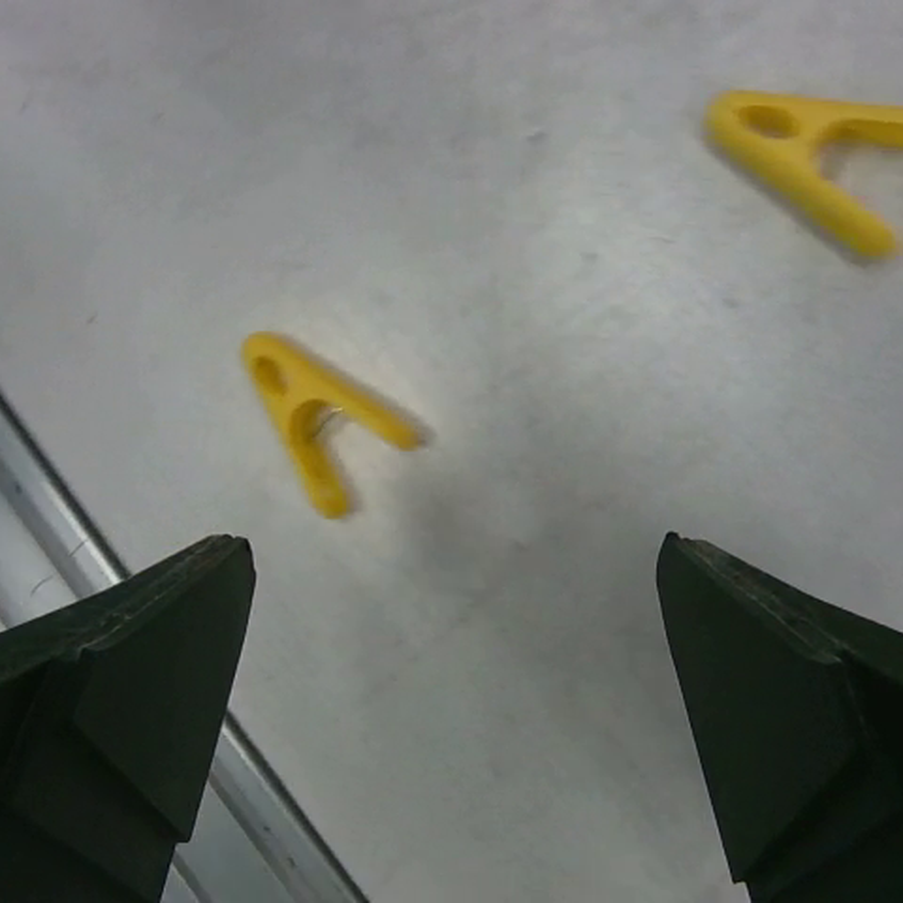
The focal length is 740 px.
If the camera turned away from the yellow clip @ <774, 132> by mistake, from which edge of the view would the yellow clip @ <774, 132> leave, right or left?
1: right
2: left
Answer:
1
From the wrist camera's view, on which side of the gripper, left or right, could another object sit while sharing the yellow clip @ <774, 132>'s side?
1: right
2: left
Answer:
1
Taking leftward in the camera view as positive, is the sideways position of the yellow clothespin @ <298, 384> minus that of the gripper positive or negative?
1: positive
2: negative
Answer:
1
